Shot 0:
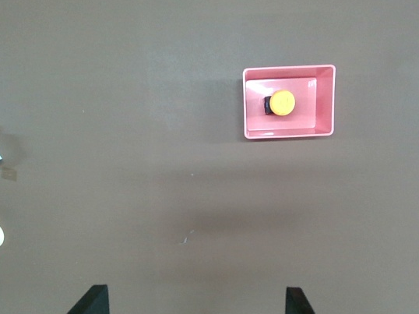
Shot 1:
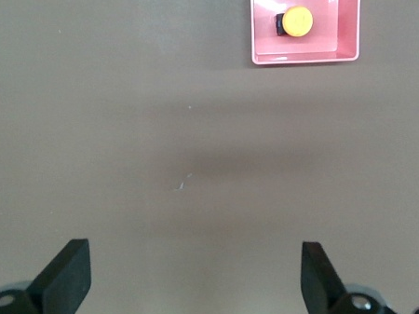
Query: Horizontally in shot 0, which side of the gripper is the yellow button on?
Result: right
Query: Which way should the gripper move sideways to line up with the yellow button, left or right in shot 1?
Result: right
